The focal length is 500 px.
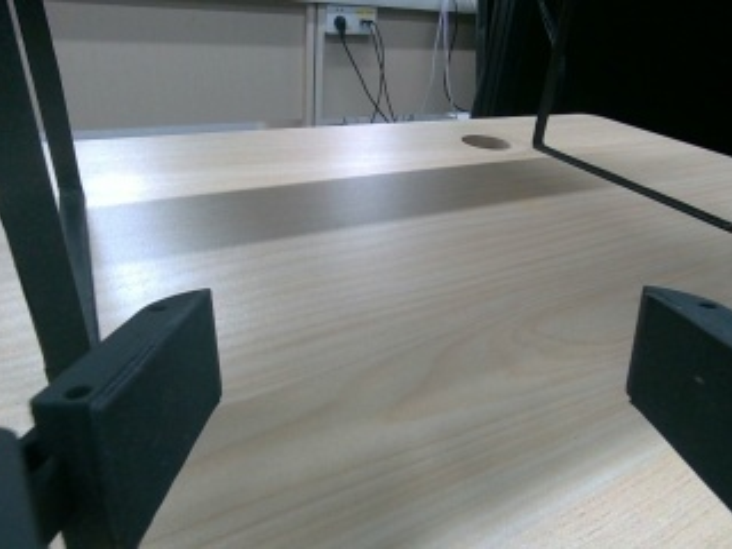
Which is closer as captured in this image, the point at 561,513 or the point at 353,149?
the point at 561,513

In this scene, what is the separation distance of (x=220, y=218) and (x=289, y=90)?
1.238m

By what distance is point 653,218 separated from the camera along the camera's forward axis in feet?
1.391

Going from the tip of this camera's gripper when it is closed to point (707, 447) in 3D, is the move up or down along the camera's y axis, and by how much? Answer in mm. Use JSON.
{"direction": "down", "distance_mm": 22}

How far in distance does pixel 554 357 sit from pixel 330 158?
1.040 ft

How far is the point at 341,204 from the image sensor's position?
39.3 cm

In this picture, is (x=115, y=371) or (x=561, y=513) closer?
(x=115, y=371)

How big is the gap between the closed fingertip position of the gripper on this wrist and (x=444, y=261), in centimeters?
21.3

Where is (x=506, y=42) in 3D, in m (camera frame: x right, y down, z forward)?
(0.386, -0.637, 1.347)

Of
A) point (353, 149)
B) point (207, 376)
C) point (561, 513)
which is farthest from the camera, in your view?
point (353, 149)

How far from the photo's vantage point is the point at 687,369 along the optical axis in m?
0.087

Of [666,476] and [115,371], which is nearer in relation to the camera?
[115,371]

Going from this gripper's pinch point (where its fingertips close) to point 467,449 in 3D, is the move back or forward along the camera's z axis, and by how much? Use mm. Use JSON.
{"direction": "forward", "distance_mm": 77}

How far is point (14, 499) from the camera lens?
0.049m

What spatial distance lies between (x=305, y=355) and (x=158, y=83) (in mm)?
1289

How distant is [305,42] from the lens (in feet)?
4.712

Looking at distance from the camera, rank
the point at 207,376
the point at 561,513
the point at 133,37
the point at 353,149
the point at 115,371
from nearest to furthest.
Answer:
the point at 115,371 < the point at 207,376 < the point at 561,513 < the point at 353,149 < the point at 133,37

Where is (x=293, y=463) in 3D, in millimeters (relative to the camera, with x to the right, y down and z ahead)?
(-26, 68, 180)

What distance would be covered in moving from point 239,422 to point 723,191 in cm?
55.1

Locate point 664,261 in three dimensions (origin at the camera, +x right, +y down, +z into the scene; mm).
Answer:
(214, -9, 348)

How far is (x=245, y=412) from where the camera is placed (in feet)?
0.652

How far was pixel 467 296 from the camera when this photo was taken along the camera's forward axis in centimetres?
28.8

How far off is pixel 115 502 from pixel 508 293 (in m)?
0.260

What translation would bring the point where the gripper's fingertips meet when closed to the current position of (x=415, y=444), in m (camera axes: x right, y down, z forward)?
(0.005, 0.058, 0.077)

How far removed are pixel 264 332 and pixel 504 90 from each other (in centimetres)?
135.8

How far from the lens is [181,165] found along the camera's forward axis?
442 millimetres

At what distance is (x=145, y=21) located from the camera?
1.217m
